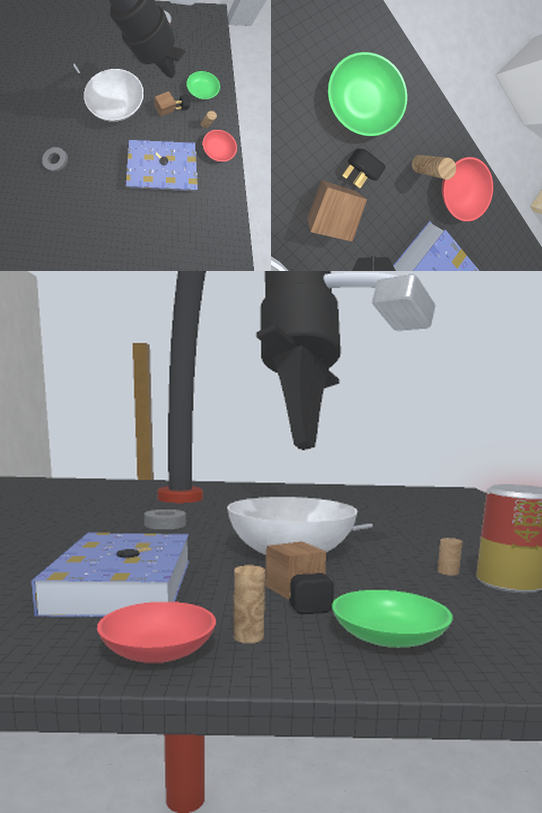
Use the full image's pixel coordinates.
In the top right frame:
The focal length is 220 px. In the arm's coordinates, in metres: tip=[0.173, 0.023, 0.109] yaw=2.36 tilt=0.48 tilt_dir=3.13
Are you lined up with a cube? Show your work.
Cube: at (336, 211)
Spot straight below the gripper: (336, 211)
Gap right in the picture ~ -0.001 m
Gap up in the picture ~ 0.001 m
Picture right, in the arm's axes = (cos(yaw), sin(yaw)) = (cos(2.36), sin(2.36)) = (-0.710, 0.704)
Picture up, in the arm's axes = (-sin(yaw), cos(yaw)) = (-0.704, -0.710)
Move = gap right * picture right + gap up * picture up = -0.001 * (-0.710, 0.704) + 0.001 * (-0.704, -0.710) = (0.000, -0.001) m
Goal = tip + move = (0.173, 0.023) + (0.000, -0.001) = (0.173, 0.022) m
Length of the move = sqrt(0.000**2 + (-0.001)**2) = 0.001 m
Lined up (within 0.02 m)? 0.001 < 0.02, so yes
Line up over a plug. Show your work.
Plug: at (365, 166)
Spot straight below the gripper: (336, 211)
Gap right in the picture ~ 0.036 m
Gap up in the picture ~ 0.044 m
Picture right, in the arm's axes = (cos(yaw), sin(yaw)) = (cos(2.36), sin(2.36)) = (-0.710, 0.704)
Picture up, in the arm's axes = (-sin(yaw), cos(yaw)) = (-0.704, -0.710)
Move = gap right * picture right + gap up * picture up = 0.036 * (-0.710, 0.704) + 0.044 * (-0.704, -0.710) = (-0.057, -0.006) m
Goal = tip + move = (0.173, 0.023) + (-0.057, -0.006) = (0.116, 0.017) m
Length of the move = sqrt((-0.057)**2 + (-0.006)**2) = 0.057 m
Lined up to begin with (within 0.02 m)? 0.057 >= 0.02, so no
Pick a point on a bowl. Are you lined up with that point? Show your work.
Bowl: at (367, 94)
Spot straight below the gripper: (336, 211)
Gap right in the picture ~ 0.050 m
Gap up in the picture ~ 0.134 m
Picture right, in the arm's axes = (cos(yaw), sin(yaw)) = (cos(2.36), sin(2.36)) = (-0.710, 0.704)
Picture up, in the arm's axes = (-sin(yaw), cos(yaw)) = (-0.704, -0.710)
Move = gap right * picture right + gap up * picture up = 0.050 * (-0.710, 0.704) + 0.134 * (-0.704, -0.710) = (-0.130, -0.060) m
Goal = tip + move = (0.173, 0.023) + (-0.130, -0.060) = (0.043, -0.037) m
Length of the move = sqrt((-0.130)**2 + (-0.060)**2) = 0.143 m
Lined up (within 0.02 m)? 0.143 >= 0.02, so no
